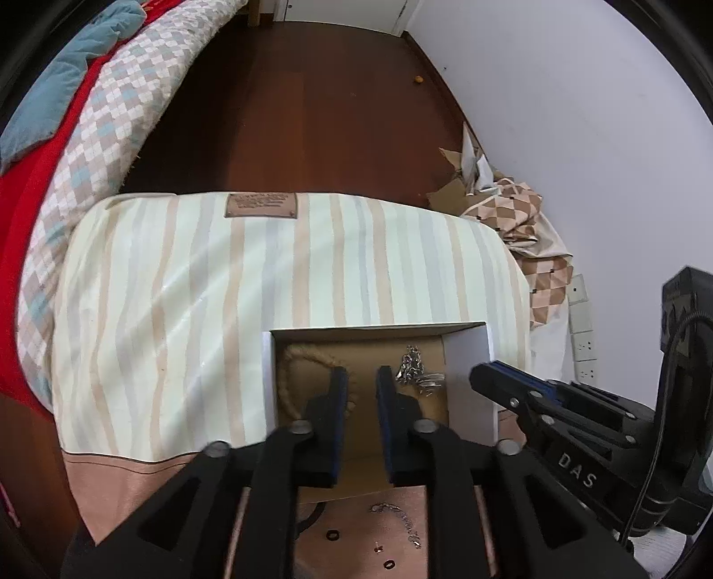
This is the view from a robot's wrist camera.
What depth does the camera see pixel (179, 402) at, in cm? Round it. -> Approximately 18 cm
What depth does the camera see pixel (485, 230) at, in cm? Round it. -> Approximately 33 cm
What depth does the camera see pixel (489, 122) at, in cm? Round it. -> Approximately 89 cm
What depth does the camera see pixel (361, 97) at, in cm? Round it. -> Approximately 97 cm
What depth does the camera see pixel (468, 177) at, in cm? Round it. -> Approximately 69 cm
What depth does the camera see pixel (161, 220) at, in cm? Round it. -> Approximately 22 cm
